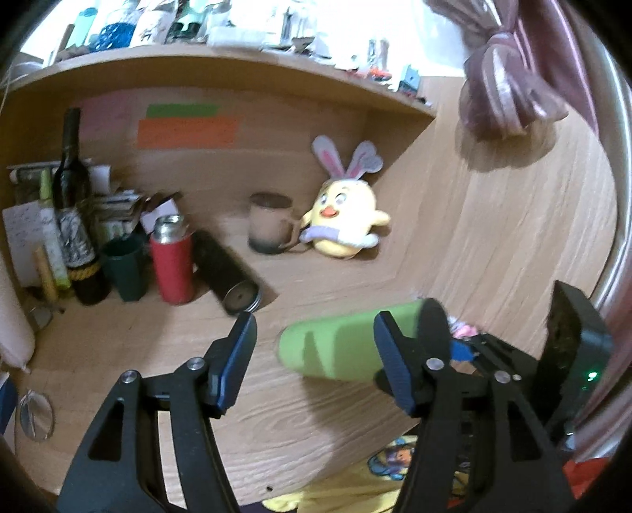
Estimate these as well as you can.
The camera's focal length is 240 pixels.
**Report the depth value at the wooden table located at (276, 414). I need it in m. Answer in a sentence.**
The camera sees the wooden table located at (276, 414) at a depth of 0.212 meters.

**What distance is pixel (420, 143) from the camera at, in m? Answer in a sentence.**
The camera sees pixel (420, 143) at a depth of 0.425 meters.

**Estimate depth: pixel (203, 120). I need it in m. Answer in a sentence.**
The camera depth at pixel (203, 120) is 0.391 meters.

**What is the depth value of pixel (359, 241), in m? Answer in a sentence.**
The z-distance from the camera to pixel (359, 241) is 0.482 meters.

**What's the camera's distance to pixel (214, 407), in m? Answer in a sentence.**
The camera depth at pixel (214, 407) is 0.062 meters.

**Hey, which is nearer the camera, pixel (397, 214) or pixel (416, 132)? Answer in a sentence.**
In the depth comparison of pixel (397, 214) and pixel (416, 132), the closer one is pixel (416, 132).

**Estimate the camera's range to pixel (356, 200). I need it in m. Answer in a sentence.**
From the viewpoint of this photo, pixel (356, 200) is 0.495 meters away.

